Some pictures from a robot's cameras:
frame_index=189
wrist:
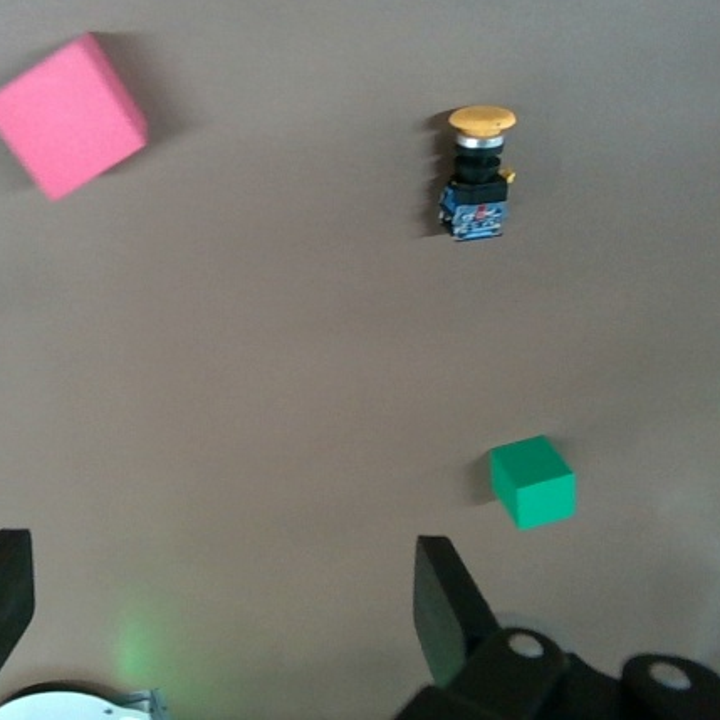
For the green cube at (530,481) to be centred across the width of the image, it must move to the left.
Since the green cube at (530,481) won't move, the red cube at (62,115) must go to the right in the image to meet it.
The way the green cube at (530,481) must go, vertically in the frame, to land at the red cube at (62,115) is up.
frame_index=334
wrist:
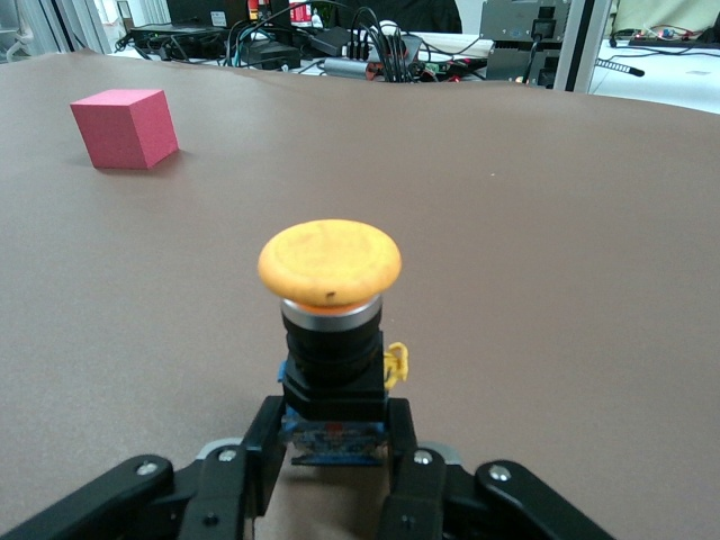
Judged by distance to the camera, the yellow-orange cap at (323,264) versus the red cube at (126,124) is closer.
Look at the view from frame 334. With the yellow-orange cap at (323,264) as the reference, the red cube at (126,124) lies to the left in the picture.
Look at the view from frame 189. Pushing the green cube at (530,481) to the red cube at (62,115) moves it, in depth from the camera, closer
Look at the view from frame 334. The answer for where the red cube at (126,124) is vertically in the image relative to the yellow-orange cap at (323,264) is up.
